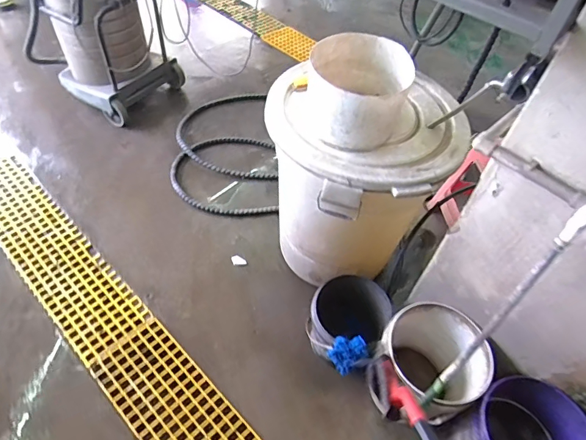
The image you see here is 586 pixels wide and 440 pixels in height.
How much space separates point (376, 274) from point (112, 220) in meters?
1.068

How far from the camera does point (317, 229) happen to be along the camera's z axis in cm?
133.2

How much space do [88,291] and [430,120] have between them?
1318mm

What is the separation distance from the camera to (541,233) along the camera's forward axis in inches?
36.64

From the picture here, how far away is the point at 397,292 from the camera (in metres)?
1.699

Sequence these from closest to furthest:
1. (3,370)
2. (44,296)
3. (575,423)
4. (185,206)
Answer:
(575,423)
(3,370)
(44,296)
(185,206)

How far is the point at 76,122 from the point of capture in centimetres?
222.0

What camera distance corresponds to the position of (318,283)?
5.160 ft

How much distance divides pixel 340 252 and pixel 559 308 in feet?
2.083

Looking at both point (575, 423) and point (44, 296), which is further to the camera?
point (44, 296)

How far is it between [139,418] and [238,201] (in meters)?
0.901

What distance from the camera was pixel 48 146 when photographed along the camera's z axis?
7.258 feet

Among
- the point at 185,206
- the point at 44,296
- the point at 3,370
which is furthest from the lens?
the point at 185,206

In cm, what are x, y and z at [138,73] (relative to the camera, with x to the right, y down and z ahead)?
(-75.0, -71.4, 204.3)

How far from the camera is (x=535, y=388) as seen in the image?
1.168 meters

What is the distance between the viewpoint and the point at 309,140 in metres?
1.158

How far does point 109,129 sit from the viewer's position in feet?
7.014

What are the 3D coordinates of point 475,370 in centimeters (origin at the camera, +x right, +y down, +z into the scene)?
(51.7, 42.7, 119.2)

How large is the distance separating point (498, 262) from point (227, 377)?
0.917m

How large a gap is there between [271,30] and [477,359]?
231.7 cm

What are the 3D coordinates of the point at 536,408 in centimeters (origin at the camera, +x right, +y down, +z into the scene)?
(68.8, 53.3, 118.8)

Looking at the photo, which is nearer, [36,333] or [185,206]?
[36,333]
